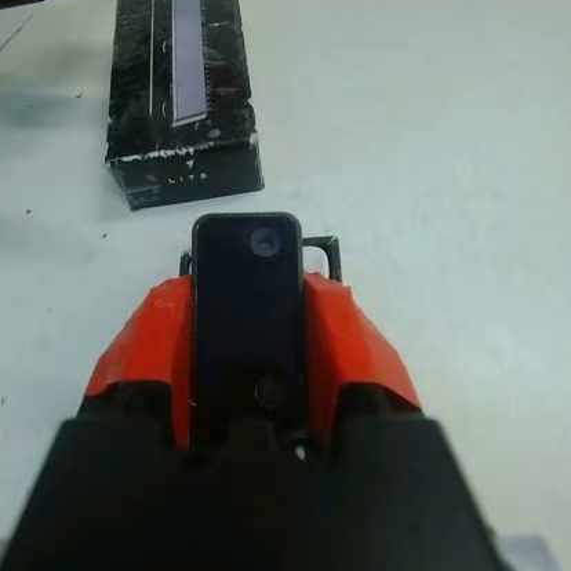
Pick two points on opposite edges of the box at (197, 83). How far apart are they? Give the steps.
Actual span: about 5.5 cm
Edge pixels: (111, 96), (247, 76)
Span in pixels = sqrt((247 - 111)^2 + (96 - 76)^2) = 137 px
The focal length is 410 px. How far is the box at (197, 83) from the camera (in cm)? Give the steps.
Depth = focal length * actual span / span in pixels = 410 * 5.5 / 137 = 16.5 cm
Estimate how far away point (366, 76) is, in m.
0.191
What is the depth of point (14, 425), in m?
0.139
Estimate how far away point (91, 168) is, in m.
0.185
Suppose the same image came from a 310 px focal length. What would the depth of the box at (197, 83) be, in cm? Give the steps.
Depth = focal length * actual span / span in pixels = 310 * 5.5 / 137 = 12.4 cm
